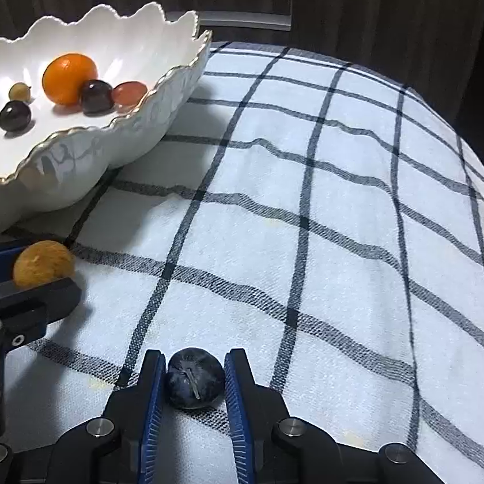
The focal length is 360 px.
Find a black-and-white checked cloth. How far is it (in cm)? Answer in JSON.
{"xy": [309, 219], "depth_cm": 17.2}
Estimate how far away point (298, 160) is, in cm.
20.3
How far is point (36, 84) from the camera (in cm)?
29.0
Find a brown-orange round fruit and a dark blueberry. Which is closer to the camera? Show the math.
Brown-orange round fruit: pixel (62, 78), depth: about 23.2 cm
Dark blueberry: pixel (193, 383), depth: about 11.5 cm
Depths: 11.5 < 23.2
Closer to the camera: dark blueberry
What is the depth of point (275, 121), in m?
0.231
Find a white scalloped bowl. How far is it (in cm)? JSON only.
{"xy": [40, 169], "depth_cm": 12.8}
